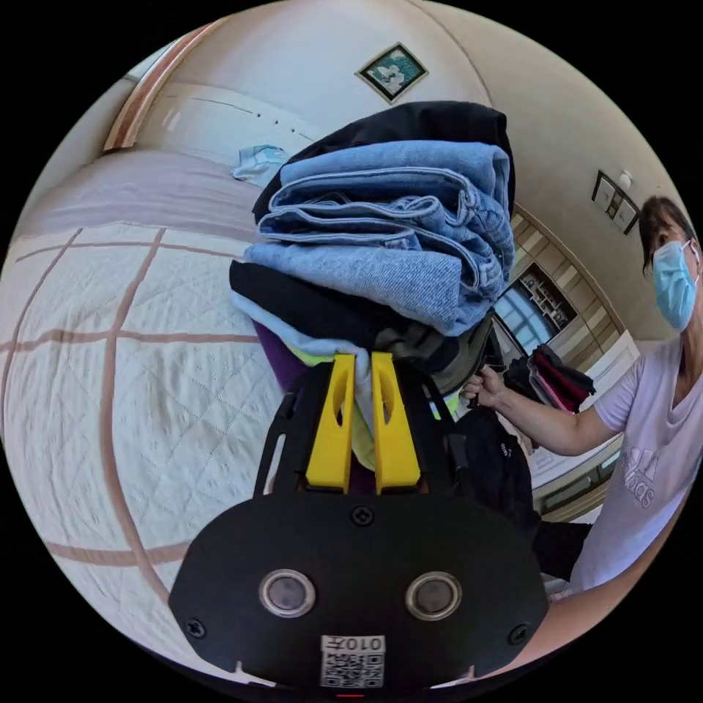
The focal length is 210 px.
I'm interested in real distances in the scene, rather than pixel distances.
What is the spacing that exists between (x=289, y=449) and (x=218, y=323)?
27.3cm

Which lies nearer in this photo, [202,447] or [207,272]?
[202,447]

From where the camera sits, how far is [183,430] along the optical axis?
0.162 m

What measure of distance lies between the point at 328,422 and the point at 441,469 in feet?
0.154

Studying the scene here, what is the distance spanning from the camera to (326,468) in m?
0.065

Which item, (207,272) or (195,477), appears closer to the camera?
(195,477)

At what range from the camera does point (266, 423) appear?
0.226m

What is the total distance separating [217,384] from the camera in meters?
0.215

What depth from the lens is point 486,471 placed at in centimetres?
42.6

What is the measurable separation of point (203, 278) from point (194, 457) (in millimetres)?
295

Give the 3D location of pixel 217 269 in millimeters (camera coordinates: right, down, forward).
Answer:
(-260, -169, 317)

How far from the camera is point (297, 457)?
0.067 meters

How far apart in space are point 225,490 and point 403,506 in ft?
0.654

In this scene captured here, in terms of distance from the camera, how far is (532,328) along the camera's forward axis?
142.25 inches

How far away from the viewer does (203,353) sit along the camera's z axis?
0.734ft

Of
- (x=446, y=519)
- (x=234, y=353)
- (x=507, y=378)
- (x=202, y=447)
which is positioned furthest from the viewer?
(x=507, y=378)

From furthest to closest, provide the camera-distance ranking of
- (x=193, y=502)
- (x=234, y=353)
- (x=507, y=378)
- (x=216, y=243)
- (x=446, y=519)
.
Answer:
1. (x=507, y=378)
2. (x=216, y=243)
3. (x=234, y=353)
4. (x=193, y=502)
5. (x=446, y=519)

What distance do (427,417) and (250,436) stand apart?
202 mm

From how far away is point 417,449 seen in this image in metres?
0.070

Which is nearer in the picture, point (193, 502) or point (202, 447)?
point (193, 502)

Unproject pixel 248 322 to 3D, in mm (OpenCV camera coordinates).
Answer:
(-167, -57, 297)

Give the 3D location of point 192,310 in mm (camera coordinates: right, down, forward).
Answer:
(-241, -72, 245)

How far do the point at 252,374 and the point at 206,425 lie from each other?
90 millimetres
